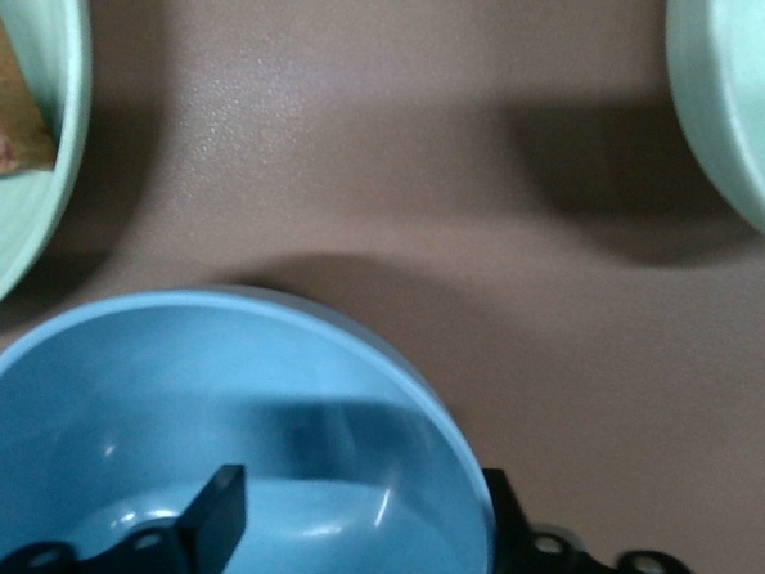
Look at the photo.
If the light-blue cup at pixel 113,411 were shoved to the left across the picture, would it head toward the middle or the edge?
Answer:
the edge
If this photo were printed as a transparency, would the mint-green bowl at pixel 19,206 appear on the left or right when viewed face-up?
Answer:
left
